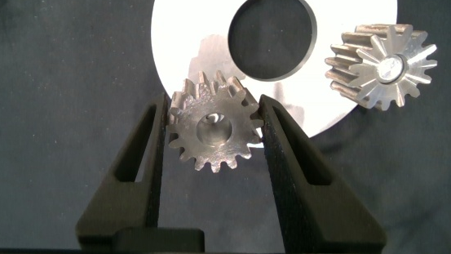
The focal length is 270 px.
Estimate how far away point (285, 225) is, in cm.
8.7
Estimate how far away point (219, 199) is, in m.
0.196
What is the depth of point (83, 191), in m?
0.193
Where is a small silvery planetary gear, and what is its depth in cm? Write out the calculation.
Pixel: (379, 63)
Edges: (381, 24), (381, 109)
Size in pixels = 109 - 24 = 85 px
True size: about 4.2 cm
Distance = focal length * true size / size in pixels = 270 * 4.2 / 85 = 13.3 cm
